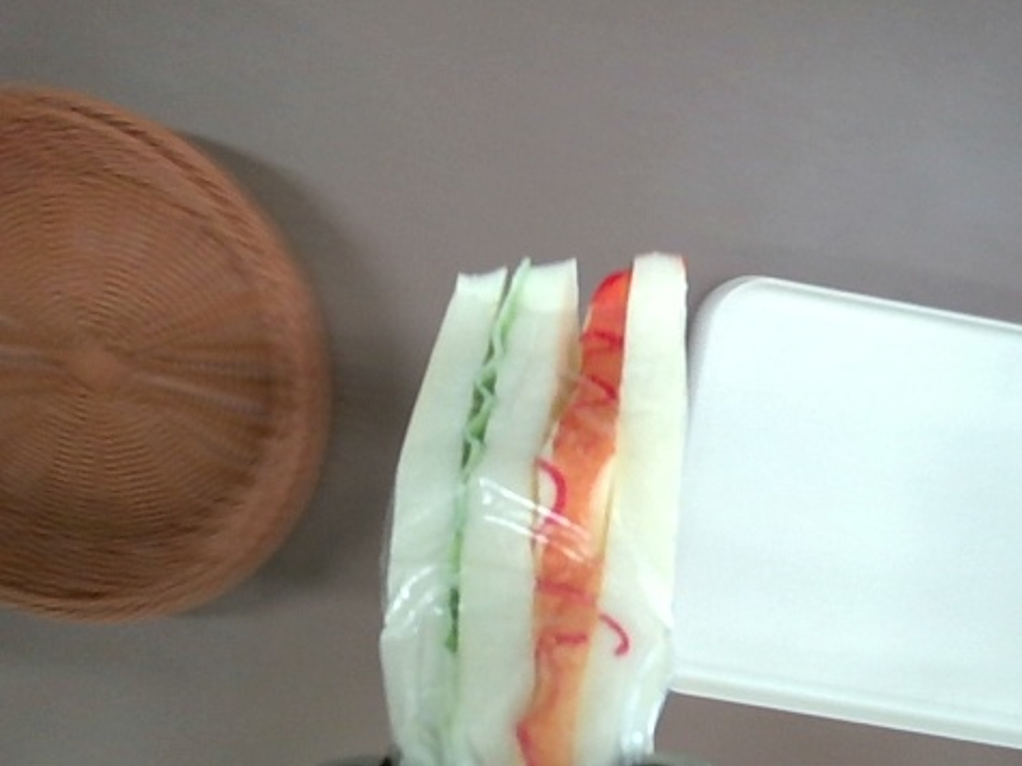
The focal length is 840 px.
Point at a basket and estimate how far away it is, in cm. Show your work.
Position in the image: (130, 360)
Opposite edges: (130, 115), (130, 618)
Size in pixels = 618 − 115 = 503 px
Real size ≈ 27.8 cm
Distance from the camera = focal length × real size ÷ size in pixels = 840 × 27.8 ÷ 503 = 46.4 cm
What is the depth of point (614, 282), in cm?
15.3
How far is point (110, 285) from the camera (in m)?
0.484
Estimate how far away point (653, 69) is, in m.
0.465
